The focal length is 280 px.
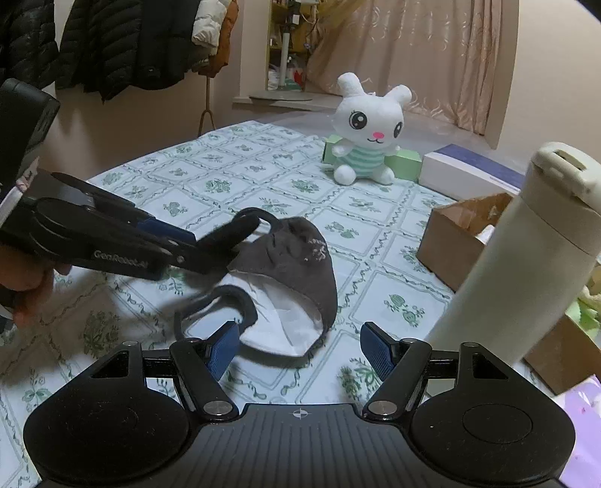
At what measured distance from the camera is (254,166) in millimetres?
467

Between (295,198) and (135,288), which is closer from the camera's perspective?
(135,288)

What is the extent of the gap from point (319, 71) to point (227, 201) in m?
2.023

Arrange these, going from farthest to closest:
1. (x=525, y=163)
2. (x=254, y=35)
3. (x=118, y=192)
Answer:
(x=254, y=35), (x=525, y=163), (x=118, y=192)

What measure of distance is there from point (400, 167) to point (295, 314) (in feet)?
1.351

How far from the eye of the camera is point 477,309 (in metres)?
0.136

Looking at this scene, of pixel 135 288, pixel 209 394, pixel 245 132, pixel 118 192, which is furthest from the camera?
pixel 245 132

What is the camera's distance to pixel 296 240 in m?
0.249

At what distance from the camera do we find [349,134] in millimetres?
402

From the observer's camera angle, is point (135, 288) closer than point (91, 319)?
No

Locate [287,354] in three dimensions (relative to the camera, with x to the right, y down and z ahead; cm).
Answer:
(-0.7, 6.1, 17.5)

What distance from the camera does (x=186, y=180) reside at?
1.322ft

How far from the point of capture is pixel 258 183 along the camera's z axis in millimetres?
418

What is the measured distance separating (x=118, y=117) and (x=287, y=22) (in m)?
1.082

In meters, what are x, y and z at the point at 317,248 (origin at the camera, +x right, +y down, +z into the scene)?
(0.017, -0.010, 0.240)

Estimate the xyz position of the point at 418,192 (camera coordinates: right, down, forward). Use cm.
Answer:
(21.1, -11.8, 45.4)

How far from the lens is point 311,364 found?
0.189m

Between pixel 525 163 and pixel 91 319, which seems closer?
pixel 91 319

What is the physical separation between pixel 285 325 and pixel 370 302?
0.296 feet

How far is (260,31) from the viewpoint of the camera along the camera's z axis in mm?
1326

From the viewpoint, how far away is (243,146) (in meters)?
0.555

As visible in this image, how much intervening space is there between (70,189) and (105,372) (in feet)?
0.522

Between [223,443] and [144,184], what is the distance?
446mm
